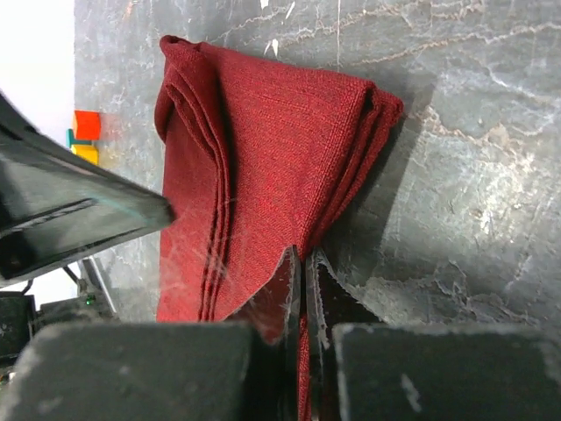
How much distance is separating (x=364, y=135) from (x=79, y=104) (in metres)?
0.558

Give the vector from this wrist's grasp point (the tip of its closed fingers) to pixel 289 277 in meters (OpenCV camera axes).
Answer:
(-0.007, 0.002, -0.041)

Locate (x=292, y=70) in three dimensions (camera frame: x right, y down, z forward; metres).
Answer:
(0.005, -0.057, 0.156)

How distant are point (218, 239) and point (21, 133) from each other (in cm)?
10.6

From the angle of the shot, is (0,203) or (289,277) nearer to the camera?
(289,277)

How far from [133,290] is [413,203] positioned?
1.163ft

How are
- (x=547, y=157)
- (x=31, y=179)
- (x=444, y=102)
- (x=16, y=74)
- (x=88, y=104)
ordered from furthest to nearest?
1. (x=16, y=74)
2. (x=88, y=104)
3. (x=31, y=179)
4. (x=444, y=102)
5. (x=547, y=157)

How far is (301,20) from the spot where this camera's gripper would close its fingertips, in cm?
10.0

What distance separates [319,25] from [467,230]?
10.2cm

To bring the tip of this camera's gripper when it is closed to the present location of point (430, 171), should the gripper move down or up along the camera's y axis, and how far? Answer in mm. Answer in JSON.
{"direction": "up", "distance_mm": 30}

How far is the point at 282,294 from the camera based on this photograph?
95mm

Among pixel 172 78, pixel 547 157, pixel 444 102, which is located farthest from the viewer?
pixel 172 78

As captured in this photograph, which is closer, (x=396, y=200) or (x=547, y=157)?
(x=547, y=157)

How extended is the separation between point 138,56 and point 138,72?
1.3cm

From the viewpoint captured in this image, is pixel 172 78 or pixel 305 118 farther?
pixel 172 78

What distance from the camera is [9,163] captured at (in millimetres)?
178

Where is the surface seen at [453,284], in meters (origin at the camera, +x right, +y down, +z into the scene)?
(0.054, 0.023, 0.114)

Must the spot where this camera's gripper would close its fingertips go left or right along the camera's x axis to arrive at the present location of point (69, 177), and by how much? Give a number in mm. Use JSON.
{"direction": "left", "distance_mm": 107}

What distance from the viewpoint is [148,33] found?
318mm

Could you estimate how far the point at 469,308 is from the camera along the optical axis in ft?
0.361

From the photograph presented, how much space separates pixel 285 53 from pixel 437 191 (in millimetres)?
100

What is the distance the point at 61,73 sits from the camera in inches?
25.52

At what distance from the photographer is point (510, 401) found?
29 mm

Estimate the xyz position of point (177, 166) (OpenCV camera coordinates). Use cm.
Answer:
(-6.8, -2.9, 25.7)

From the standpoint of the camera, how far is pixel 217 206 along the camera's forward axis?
0.711ft

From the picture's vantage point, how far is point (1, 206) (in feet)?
0.604

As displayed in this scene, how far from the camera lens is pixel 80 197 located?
0.608ft
